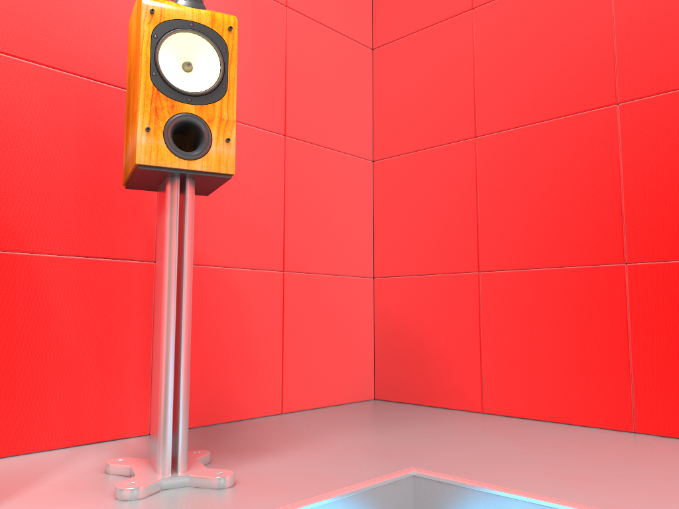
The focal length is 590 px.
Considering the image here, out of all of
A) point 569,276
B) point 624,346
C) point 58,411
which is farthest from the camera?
point 569,276

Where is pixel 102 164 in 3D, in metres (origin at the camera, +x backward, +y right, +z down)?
(-1.65, -0.67, -0.25)

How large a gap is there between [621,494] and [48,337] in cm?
137

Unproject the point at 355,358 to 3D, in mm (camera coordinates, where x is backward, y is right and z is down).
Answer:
(-2350, 65, 415)

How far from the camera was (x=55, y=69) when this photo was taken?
1.58m

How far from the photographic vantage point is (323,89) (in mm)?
2325

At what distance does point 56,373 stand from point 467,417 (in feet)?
4.22

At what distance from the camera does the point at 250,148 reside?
2040 millimetres

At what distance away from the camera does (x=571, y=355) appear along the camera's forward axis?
1.87 m

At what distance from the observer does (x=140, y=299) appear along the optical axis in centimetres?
170

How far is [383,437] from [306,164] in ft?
3.47

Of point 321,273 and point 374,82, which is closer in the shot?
point 321,273

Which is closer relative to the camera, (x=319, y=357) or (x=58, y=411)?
(x=58, y=411)

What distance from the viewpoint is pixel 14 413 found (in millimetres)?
1443

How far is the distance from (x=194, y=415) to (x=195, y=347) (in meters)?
0.21

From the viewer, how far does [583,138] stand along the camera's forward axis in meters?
1.90

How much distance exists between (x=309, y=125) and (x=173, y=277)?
3.90 feet

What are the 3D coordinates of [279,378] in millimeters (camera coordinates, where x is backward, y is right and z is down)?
(-2058, -210, 433)

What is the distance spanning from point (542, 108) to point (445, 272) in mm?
670

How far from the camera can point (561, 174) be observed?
1.94m

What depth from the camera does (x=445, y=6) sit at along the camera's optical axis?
2314 mm

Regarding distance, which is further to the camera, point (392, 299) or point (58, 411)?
point (392, 299)

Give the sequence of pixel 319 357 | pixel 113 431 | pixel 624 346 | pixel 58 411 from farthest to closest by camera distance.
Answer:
pixel 319 357, pixel 624 346, pixel 113 431, pixel 58 411
